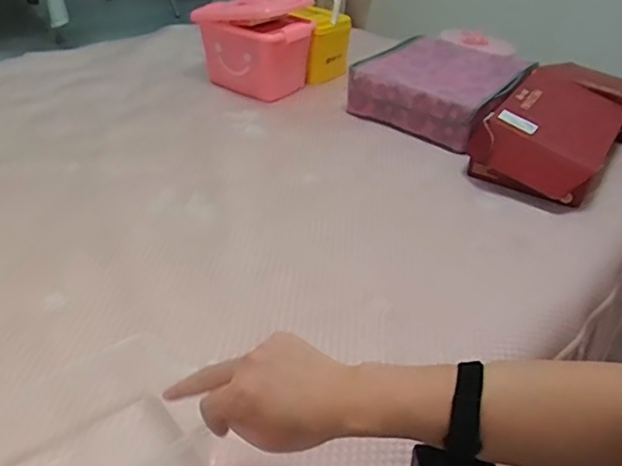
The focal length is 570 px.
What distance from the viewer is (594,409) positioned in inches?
16.35

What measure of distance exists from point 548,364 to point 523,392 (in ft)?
0.102

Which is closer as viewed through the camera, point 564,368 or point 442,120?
point 564,368

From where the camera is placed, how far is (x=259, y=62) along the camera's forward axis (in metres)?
1.330

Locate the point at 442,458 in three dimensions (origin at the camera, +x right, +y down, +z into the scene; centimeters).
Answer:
(10.8, 18.6, 46.6)

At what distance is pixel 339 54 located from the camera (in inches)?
56.60

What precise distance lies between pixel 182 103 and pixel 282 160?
19.51 inches

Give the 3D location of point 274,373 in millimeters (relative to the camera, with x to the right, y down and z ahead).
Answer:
(-29, 113, 461)

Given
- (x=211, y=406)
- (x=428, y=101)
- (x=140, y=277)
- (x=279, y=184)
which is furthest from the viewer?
(x=428, y=101)

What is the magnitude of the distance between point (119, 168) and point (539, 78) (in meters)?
0.880

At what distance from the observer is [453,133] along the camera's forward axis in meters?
1.203

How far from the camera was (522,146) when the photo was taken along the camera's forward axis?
3.340ft

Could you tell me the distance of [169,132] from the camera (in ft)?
3.992

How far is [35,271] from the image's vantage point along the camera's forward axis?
0.841 meters

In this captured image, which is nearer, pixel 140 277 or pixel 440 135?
pixel 140 277

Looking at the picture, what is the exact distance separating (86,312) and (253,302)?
0.718 ft

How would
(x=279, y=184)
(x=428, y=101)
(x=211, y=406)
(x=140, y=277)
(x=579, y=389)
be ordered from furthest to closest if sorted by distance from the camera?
(x=428, y=101) > (x=279, y=184) > (x=140, y=277) > (x=211, y=406) > (x=579, y=389)

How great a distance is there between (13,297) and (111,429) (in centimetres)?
27.6

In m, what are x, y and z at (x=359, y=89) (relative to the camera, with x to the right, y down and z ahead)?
(0.110, -0.321, 1.279)

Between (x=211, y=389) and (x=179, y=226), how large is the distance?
18.52 inches

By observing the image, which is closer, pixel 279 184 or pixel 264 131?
pixel 279 184

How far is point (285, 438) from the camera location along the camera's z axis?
45.2 cm

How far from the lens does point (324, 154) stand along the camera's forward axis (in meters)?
1.182
